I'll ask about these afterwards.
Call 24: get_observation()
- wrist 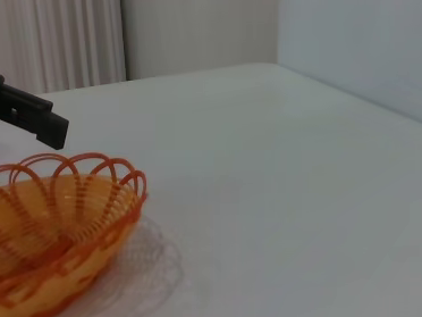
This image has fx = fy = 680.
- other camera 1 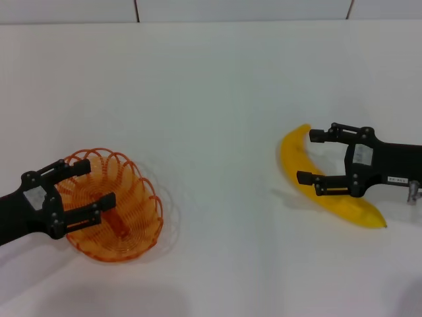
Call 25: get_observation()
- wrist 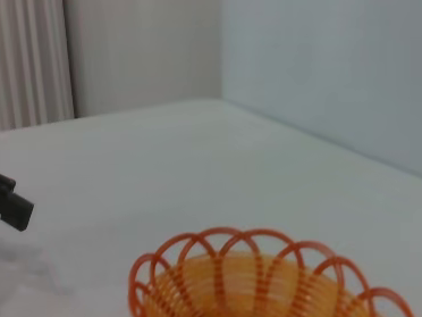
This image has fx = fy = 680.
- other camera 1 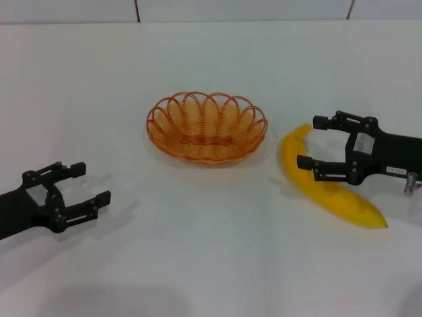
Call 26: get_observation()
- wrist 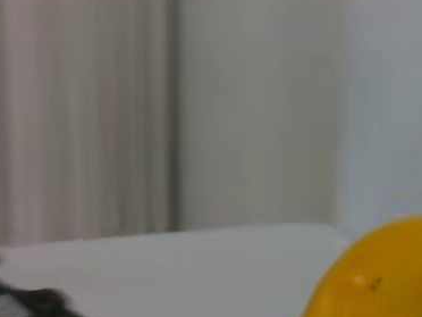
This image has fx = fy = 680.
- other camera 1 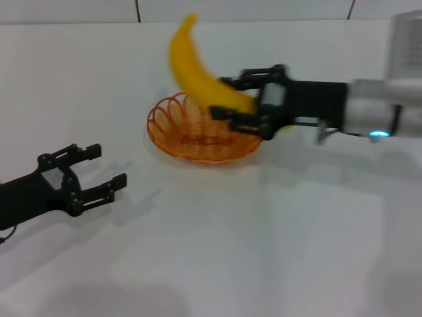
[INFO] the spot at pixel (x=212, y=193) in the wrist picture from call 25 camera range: 0.585 metres
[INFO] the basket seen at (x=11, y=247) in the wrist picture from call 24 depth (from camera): 0.424 metres
